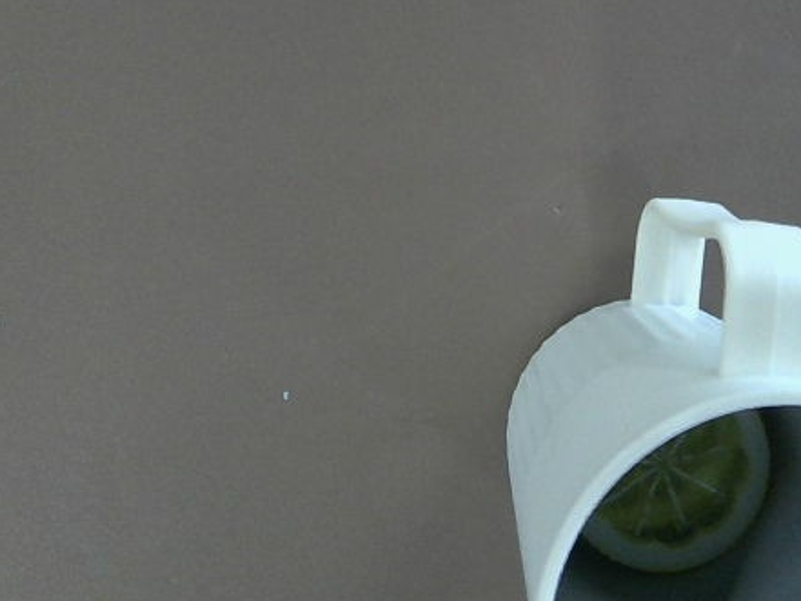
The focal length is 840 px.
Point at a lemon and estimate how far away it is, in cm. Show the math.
Pixel: (682, 489)
Endpoints: (616, 560), (766, 440)
Apparent span = √((766 - 616)² + (560 - 440)²) = 192 px
True span ≈ 5.1 cm
Distance from the camera = focal length · true span / apparent span = 840 · 5.1 / 192 = 22.3 cm
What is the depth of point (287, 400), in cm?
23.0
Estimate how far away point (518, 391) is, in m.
0.230
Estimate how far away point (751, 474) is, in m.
0.224
